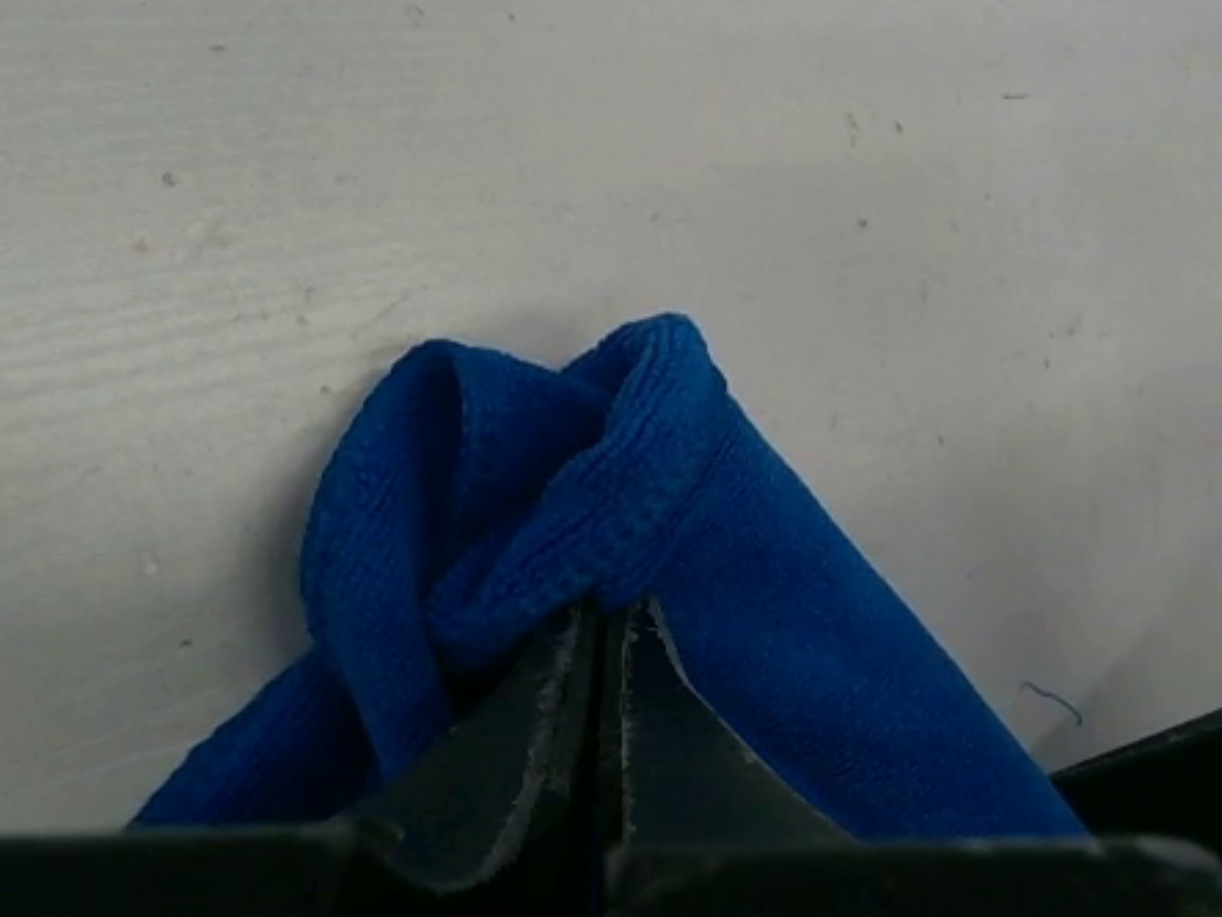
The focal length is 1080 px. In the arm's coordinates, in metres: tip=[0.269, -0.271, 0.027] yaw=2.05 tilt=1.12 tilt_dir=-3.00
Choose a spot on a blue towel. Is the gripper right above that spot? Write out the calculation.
Blue towel: at (499, 491)
Going straight down, the gripper lands at: (539, 617)
Offset right in the picture ≈ -0.014 m
Offset up in the picture ≈ 0.017 m
Picture right, in the arm's axes = (cos(yaw), sin(yaw)) = (cos(2.05), sin(2.05)) = (-0.461, 0.887)
Picture up, in the arm's axes = (-sin(yaw), cos(yaw)) = (-0.887, -0.461)
Move = offset right · picture right + offset up · picture up = -0.014 · (-0.461, 0.887) + 0.017 · (-0.887, -0.461) = (-0.009, -0.020) m
Goal = tip + move = (0.269, -0.271) + (-0.009, -0.020) = (0.260, -0.291) m
Distance to move = √((-0.009)² + (-0.020)²) = 0.022 m
Lined up (within 0.02 m)? 0.022 ≥ 0.02, so no
